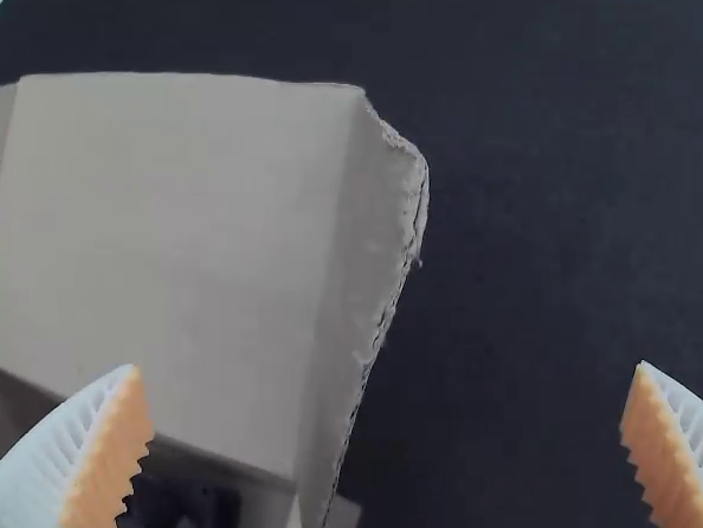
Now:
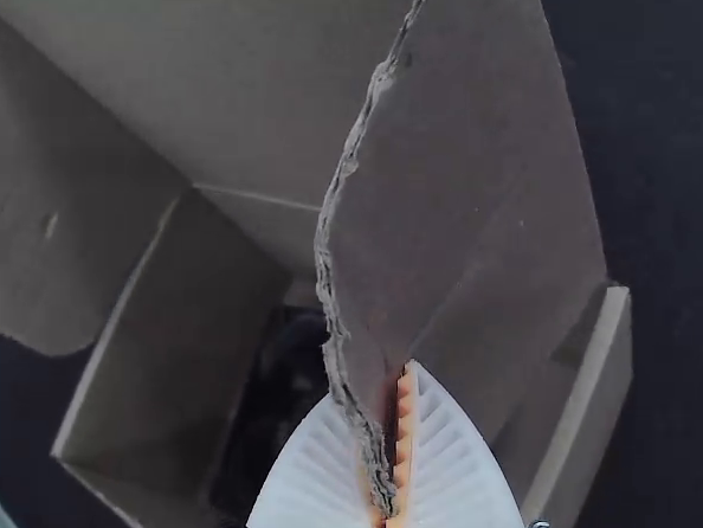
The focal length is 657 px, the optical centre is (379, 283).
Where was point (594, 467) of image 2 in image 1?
out of view
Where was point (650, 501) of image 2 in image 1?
out of view
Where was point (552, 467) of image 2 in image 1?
out of view
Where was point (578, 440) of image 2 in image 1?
out of view
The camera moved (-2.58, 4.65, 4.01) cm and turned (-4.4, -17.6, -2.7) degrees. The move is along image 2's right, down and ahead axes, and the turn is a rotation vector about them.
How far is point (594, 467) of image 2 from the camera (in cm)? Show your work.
In image 1: out of view, so can't triangulate
Depth ≈ 21.8 cm
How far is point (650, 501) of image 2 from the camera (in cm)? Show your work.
In image 1: out of view, so can't triangulate
Depth ≈ 21.7 cm
